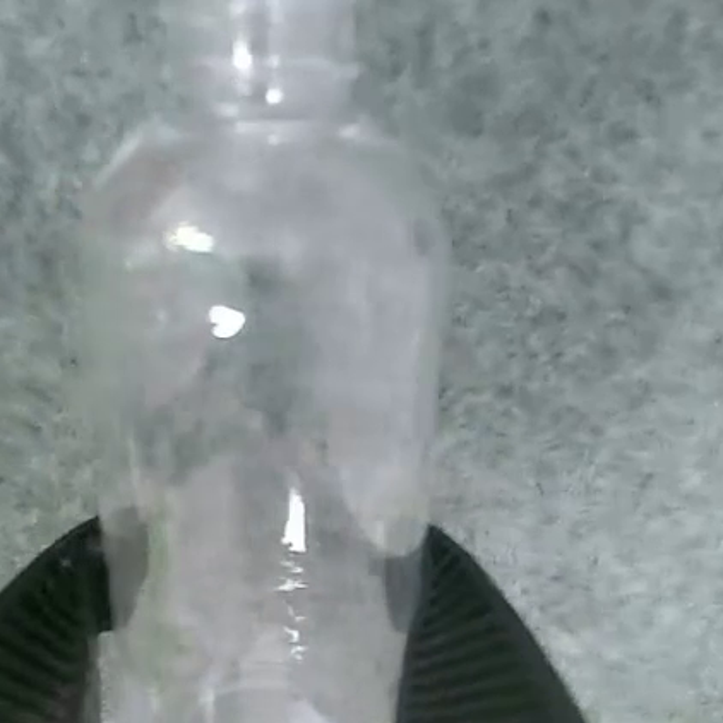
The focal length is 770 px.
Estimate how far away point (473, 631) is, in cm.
10.1
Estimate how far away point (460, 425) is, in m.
0.16
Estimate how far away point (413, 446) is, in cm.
15.3
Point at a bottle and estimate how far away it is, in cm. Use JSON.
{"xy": [268, 244], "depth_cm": 12.8}
